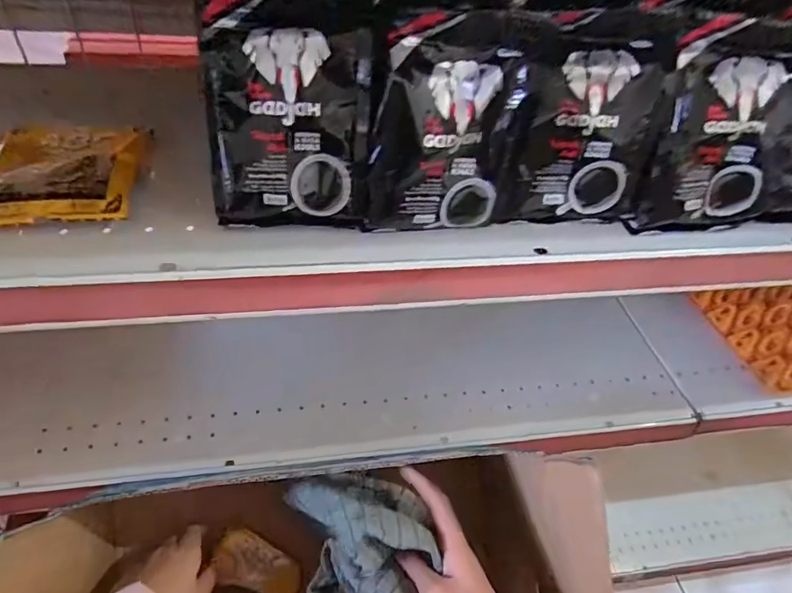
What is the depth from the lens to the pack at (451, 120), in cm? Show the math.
Edges: (460, 9), (429, 229)
True size parallel to the image plane ≈ 13.2 cm
Size in pixels = √((460 - 429)² + (229 - 9)²) = 222 px
Focal length ≈ 490 px
Distance from the camera = focal length · true size / size in pixels = 490 · 13.2 / 222 = 29.1 cm
